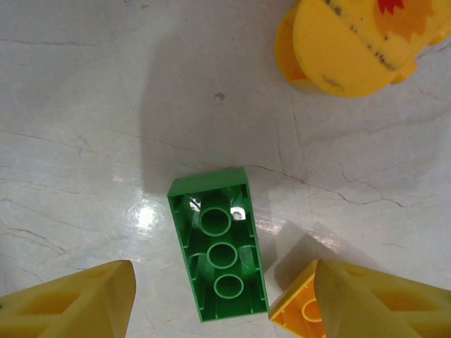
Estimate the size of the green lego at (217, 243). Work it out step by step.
True span: about 6.5 cm
Endpoints: (205, 173), (230, 316)
Apparent span = sqrt((230 - 205)^2 + (316 - 173)^2) = 145 px
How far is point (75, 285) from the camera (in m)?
0.07
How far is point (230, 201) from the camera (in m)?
0.12
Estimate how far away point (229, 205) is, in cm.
11.6
